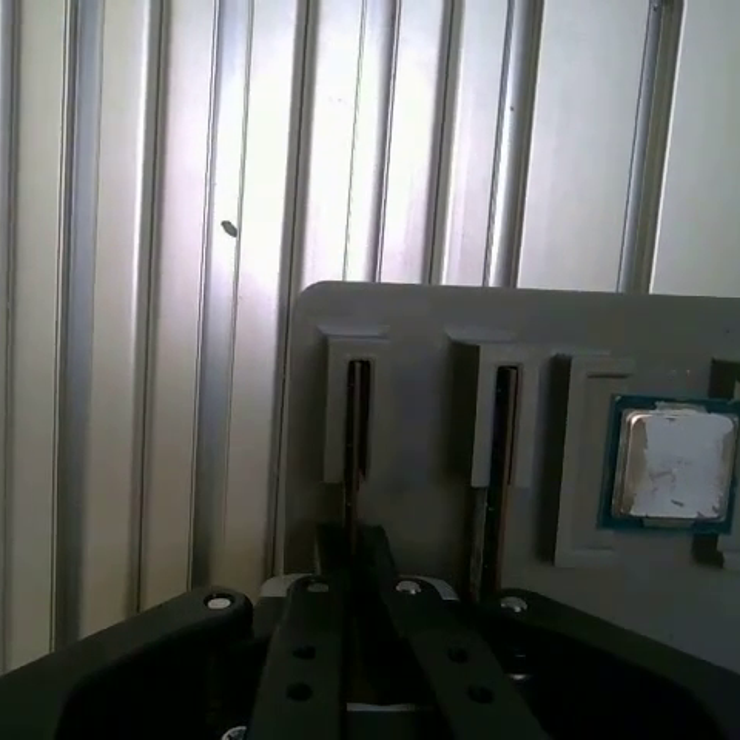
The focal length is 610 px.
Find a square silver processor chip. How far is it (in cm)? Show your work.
Pixel: (676, 455)
Edges: (669, 525), (680, 403)
Span in pixels = √((680 - 669)² + (525 - 403)²) = 122 px
Actual span ≈ 3.3 cm
Depth = focal length × actual span / span in pixels = 610 × 3.3 / 122 = 16.5 cm
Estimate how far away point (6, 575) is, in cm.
17.6
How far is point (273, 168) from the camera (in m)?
0.167
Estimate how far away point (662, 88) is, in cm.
16.7
